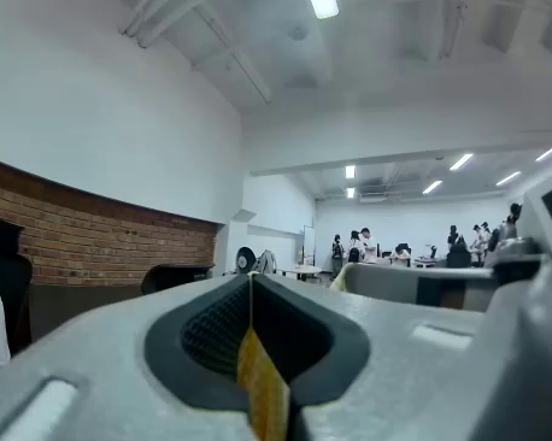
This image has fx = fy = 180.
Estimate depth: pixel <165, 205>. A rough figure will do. around 1.42 meters
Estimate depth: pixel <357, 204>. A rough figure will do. around 6.48 meters
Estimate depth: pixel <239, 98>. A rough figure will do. around 2.10 meters
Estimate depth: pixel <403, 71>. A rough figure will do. around 1.59 meters
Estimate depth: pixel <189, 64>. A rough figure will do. around 1.41 meters
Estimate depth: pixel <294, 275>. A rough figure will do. around 4.16 meters
